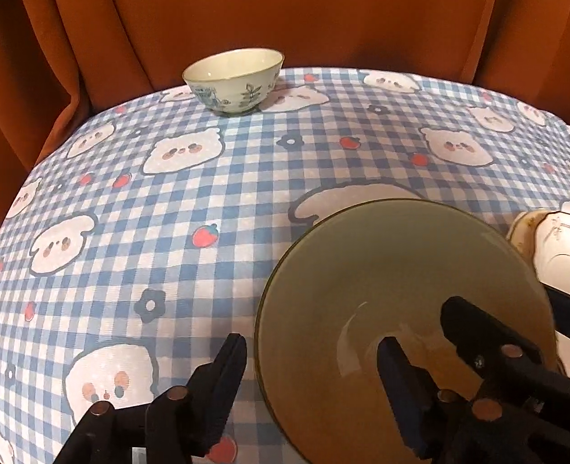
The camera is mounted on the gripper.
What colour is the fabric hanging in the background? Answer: The fabric in the background is reddish-brown.
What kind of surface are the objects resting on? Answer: A tablecloth with a checked pattern
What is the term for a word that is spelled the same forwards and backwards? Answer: A word that is spelled the same forwards and backwards is called a palindrome.
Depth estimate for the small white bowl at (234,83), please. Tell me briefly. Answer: Somewhere near 269 mm.
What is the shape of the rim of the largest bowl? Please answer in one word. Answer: Round
